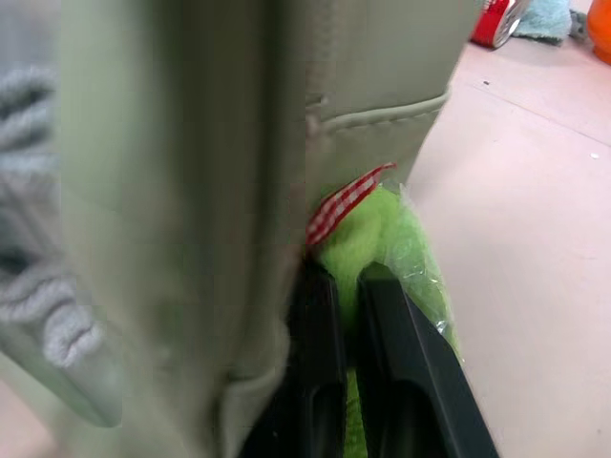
Which of the two, the spot at (x=582, y=52) or the spot at (x=58, y=429), is further from the camera?

The spot at (x=582, y=52).

Find the depth of the spot at (x=444, y=362).

63 mm.

Does the camera see the spot at (x=368, y=192) from a shorter distance than the spot at (x=302, y=323)?

No.

